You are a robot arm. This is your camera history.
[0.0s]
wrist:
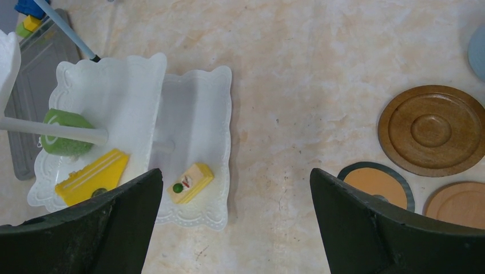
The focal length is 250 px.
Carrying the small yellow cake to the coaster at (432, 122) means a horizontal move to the right in the frame.
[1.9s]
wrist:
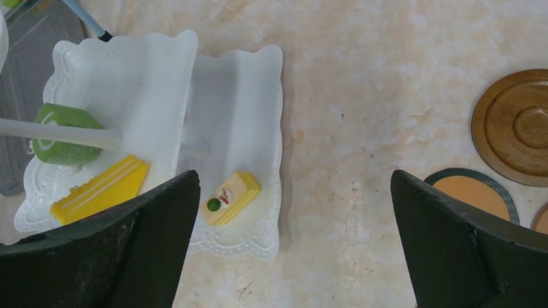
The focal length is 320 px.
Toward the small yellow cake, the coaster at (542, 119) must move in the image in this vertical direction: down.
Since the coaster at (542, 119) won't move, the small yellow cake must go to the right in the image to meet it.
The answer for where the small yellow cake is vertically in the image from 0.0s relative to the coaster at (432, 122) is down.
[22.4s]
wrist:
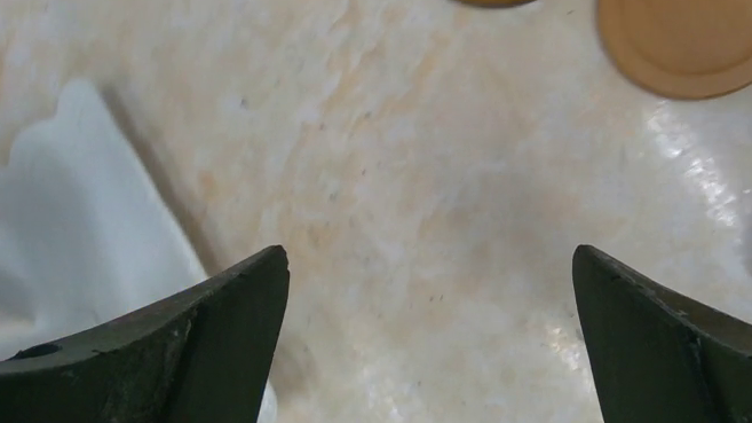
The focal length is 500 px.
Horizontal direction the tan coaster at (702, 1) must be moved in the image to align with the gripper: left.
